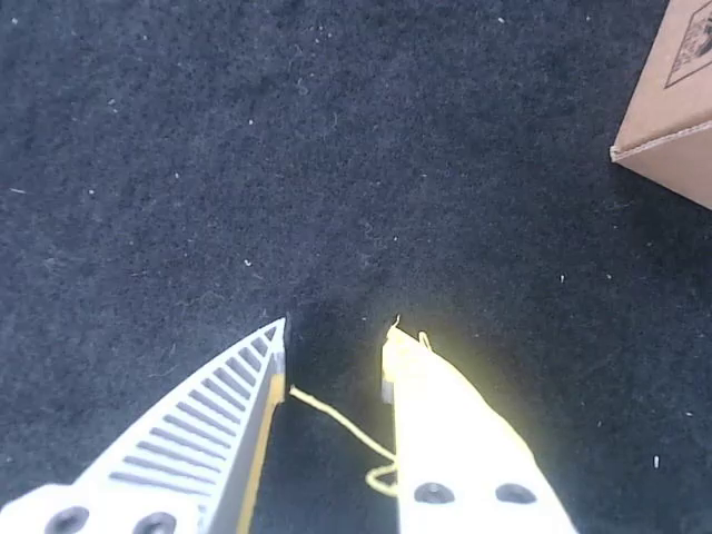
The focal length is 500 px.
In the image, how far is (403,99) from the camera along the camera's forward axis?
0.143m

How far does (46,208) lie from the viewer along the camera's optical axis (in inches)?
4.92

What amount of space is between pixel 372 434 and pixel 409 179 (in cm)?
6.6

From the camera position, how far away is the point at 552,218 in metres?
0.141

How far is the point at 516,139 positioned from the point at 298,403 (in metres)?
0.095

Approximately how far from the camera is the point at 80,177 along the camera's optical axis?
0.126 metres

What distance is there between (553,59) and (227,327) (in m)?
0.119

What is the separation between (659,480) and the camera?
0.438 ft

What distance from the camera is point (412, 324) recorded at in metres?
0.131

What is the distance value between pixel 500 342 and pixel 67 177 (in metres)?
0.117

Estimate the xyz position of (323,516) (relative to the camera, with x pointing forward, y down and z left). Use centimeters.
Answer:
(12.7, 6.4, 0.5)

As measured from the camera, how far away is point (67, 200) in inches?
4.94

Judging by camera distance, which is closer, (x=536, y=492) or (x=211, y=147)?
(x=536, y=492)

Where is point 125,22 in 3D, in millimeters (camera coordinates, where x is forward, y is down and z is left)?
(137, -64, 59)

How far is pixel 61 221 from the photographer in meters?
0.125

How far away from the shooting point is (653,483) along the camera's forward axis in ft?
0.438

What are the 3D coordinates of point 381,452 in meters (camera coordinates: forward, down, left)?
(0.128, 0.048, -0.010)

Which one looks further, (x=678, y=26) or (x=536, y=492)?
(x=678, y=26)

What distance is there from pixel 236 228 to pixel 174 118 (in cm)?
3.6

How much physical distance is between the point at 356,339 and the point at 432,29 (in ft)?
0.295

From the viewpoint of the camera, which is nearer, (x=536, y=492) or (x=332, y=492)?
(x=536, y=492)
